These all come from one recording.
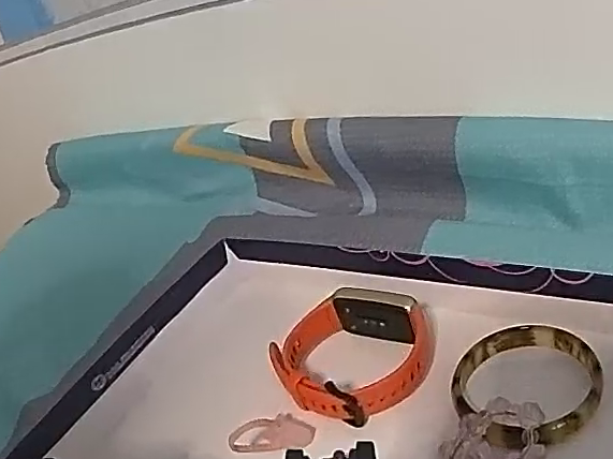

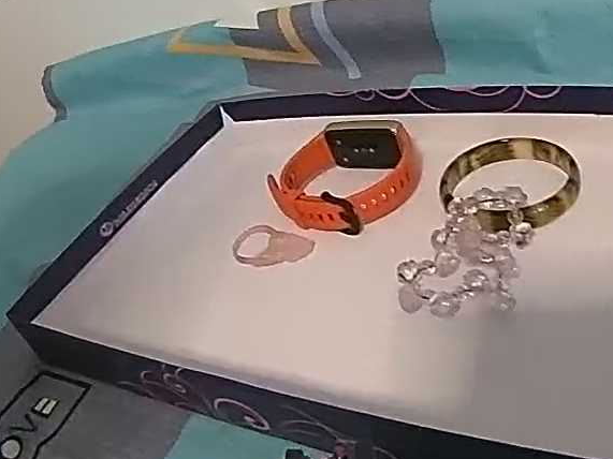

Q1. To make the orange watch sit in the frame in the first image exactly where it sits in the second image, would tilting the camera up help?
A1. no

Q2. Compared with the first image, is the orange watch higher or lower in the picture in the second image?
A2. higher

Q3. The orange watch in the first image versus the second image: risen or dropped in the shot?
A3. dropped

